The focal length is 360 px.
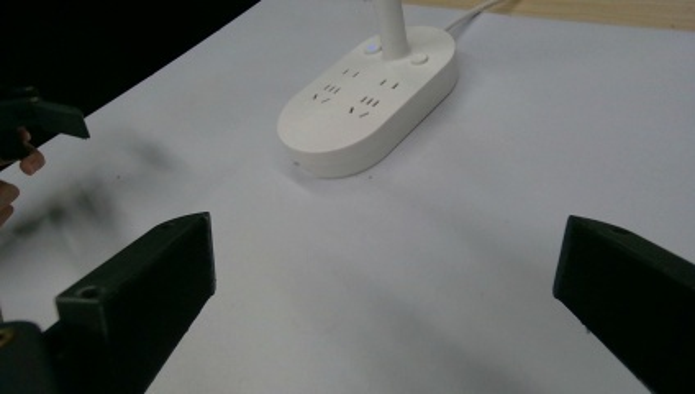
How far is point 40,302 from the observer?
285mm

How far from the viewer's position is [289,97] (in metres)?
0.374

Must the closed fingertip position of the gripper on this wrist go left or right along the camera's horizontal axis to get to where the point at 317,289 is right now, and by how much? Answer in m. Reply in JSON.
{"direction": "left", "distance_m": 0.027}

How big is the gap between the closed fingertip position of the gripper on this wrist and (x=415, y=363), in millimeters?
106

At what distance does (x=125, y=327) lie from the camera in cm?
6.2

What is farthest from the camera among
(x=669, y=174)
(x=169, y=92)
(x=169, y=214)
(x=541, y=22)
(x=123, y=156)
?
(x=169, y=92)

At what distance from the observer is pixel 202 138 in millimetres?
371

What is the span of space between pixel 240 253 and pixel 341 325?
0.322 ft

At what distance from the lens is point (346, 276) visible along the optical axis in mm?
222

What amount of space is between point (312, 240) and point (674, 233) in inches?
8.01

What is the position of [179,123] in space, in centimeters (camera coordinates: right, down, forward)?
(-19.1, -8.3, 40.5)

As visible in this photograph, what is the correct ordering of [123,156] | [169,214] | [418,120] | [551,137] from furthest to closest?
[123,156] > [169,214] > [418,120] > [551,137]

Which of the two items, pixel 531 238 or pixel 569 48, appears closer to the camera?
pixel 531 238

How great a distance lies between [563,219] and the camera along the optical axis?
204 mm

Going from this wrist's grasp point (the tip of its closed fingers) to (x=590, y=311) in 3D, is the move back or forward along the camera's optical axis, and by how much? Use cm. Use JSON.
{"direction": "back", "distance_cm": 3.0}

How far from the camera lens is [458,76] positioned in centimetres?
31.8

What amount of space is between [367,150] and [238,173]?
0.126 meters

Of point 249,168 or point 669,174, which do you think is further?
point 249,168

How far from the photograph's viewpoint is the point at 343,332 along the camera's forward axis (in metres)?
0.200

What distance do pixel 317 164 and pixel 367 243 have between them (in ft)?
0.243

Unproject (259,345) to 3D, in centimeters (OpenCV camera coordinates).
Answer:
(-5.1, 8.8, 20.9)

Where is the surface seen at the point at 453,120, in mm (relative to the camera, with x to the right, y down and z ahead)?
(84, -60, 283)

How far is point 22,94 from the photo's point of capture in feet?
0.972

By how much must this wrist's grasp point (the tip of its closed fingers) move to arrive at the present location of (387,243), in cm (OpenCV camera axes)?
(1.7, 2.4, 11.6)

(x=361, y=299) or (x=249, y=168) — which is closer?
(x=361, y=299)

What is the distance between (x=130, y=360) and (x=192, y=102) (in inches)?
16.51
